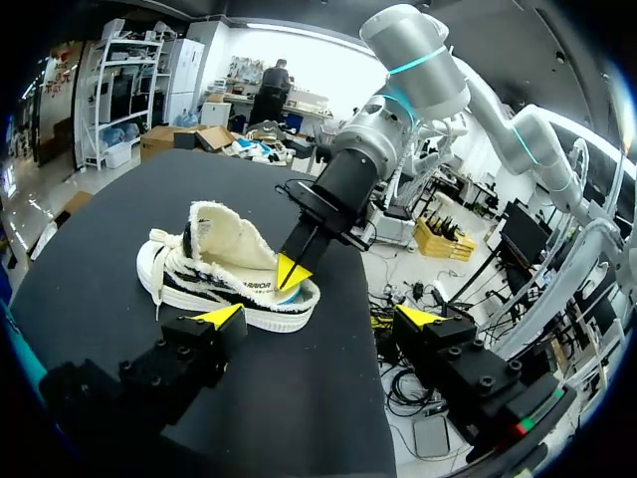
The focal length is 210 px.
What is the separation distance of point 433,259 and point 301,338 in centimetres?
221.4

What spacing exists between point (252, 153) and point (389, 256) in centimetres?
143.6

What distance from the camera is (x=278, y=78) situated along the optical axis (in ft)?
8.15

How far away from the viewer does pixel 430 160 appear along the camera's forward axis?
160.0 cm

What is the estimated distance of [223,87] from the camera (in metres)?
3.29

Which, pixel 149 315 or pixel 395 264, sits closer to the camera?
pixel 149 315

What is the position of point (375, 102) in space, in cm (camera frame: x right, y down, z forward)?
(8.3, -19.6, 26.3)

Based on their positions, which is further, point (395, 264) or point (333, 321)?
point (395, 264)

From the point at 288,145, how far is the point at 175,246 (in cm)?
153.9

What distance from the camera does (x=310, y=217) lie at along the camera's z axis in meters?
0.24

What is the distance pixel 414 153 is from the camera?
175.2cm

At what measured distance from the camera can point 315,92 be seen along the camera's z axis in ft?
12.17

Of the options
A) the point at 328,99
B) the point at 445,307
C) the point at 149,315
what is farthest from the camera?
the point at 328,99

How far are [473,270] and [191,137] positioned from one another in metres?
3.26

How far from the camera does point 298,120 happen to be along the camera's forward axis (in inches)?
151.32

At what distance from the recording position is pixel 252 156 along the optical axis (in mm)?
1262

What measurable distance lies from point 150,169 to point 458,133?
159.2 cm

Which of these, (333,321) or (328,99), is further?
(328,99)

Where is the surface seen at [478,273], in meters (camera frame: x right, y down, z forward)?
(1.191, 0.302, 1.241)

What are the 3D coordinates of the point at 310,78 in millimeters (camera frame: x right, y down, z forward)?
(-218, -3241, 3520)

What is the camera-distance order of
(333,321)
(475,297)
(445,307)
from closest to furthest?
1. (333,321)
2. (445,307)
3. (475,297)

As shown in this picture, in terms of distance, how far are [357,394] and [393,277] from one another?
1545mm

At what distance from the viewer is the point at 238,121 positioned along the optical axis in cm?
360.9
